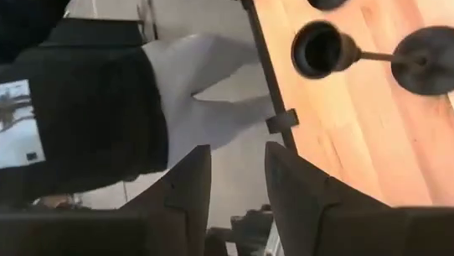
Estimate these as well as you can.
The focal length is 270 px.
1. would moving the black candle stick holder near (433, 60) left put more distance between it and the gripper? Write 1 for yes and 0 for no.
0
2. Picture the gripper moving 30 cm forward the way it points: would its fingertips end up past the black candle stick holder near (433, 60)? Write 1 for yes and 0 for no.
1
